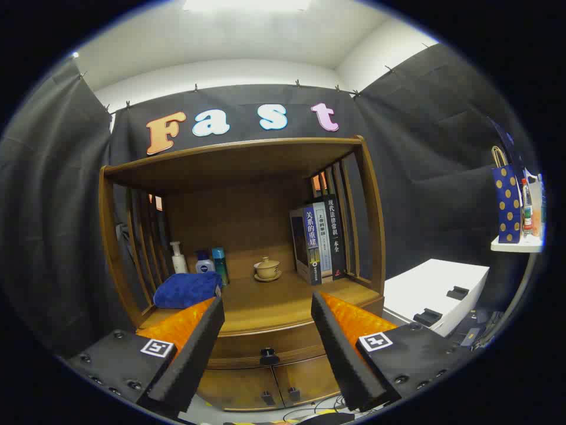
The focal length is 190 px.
> i need the depth for point 285,345
Use inches. Answer in a sentence.
Point 285,345 sits 12.4 in from the camera.
> closest to cam between point 272,95 and point 160,130? Answer in a sentence.
For point 272,95 versus point 160,130, closer to the camera is point 160,130.
> how far is point 344,242 from point 305,236 in real life
Use inches. Answer in a sentence.
The actual distance between point 305,236 and point 344,242 is close to 4.6 in.
> Identify the one closer to the camera: point 333,130 or point 305,236. Answer in a sentence.
In the depth comparison of point 333,130 and point 305,236, the closer one is point 305,236.
